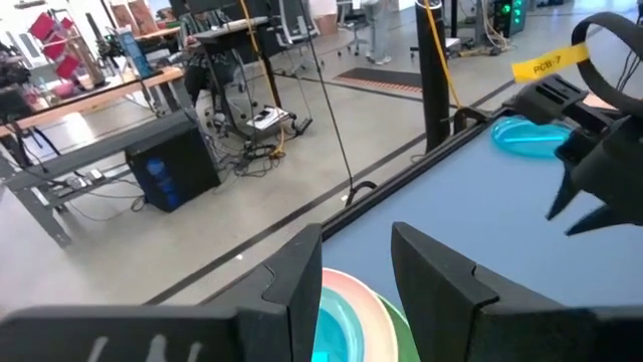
Operator: Quick check: fingertips to the translucent blue plate seen at column 337, row 322, along the approach axis, how far (inches)? Roughly is fine. Just the number.
Robot: 6
